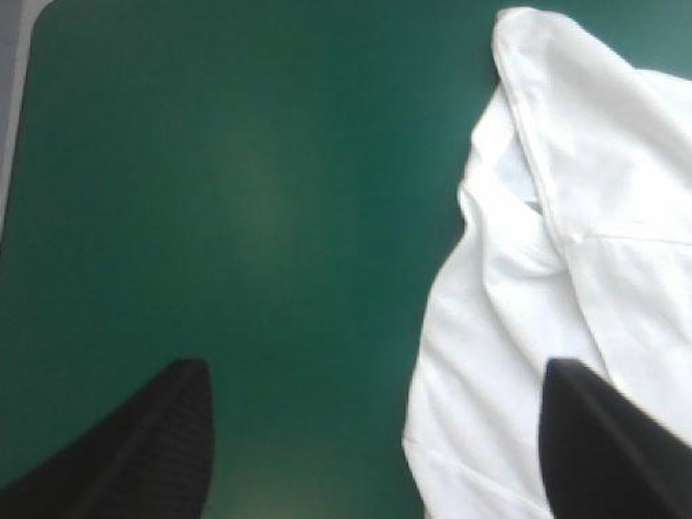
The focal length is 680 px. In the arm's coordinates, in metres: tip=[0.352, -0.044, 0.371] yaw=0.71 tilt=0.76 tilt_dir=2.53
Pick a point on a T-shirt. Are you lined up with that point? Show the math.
T-shirt: pixel (654, 249)
Going straight down, the gripper lands at: (499, 460)
Offset right in the picture ≈ 0.097 m
Offset up in the picture ≈ 0.108 m
Picture right, in the arm's axes = (cos(yaw), sin(yaw)) = (cos(0.71), sin(0.71)) = (0.758, 0.652)
Picture up, in the arm's axes = (-sin(yaw), cos(yaw)) = (-0.652, 0.758)
Move = offset right × picture right + offset up × picture up = 0.097 × (0.758, 0.652) + 0.108 × (-0.652, 0.758) = (0.003, 0.145) m
Goal = tip + move = (0.352, -0.044) + (0.003, 0.145) = (0.355, 0.101) m
Length of the move = √(0.003² + 0.145²) = 0.145 m
Lined up (within 0.02 m)? 0.145 ≥ 0.02, so no
